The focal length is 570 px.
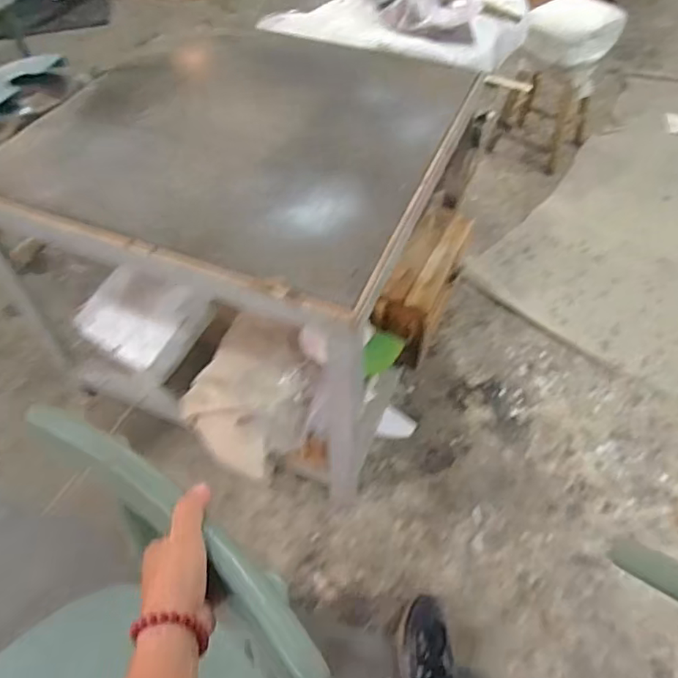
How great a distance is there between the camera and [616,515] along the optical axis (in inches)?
54.02

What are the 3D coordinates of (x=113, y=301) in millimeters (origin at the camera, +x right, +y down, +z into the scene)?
(-549, -92, 1357)

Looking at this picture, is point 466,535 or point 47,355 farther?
point 47,355

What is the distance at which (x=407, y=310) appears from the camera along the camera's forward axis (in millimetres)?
1252

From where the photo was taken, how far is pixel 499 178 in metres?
2.272

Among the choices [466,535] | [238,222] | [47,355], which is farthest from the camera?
[47,355]

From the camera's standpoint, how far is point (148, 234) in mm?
954

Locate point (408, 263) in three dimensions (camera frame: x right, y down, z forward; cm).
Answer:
(16.4, -17.9, 132.8)

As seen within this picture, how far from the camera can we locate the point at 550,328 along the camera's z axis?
5.598ft

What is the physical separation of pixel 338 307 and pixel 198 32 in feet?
2.873

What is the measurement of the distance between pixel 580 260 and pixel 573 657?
1178 millimetres

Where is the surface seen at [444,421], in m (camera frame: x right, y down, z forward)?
(0.287, 0.223, 1.571)

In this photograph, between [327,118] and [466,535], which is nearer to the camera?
[327,118]

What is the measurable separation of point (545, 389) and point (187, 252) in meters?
1.121

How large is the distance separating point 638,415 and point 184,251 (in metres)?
1.327

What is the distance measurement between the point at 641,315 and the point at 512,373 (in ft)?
1.566

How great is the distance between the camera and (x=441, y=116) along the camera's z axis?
1.215 m

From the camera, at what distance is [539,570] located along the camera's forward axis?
50.95 inches

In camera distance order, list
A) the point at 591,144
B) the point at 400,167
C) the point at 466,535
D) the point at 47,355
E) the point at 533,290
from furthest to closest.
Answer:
the point at 591,144 → the point at 533,290 → the point at 47,355 → the point at 466,535 → the point at 400,167

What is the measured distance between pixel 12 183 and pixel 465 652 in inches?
50.63

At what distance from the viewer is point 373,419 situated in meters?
1.371

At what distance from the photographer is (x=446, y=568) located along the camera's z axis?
50.90 inches

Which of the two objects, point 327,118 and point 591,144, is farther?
point 591,144
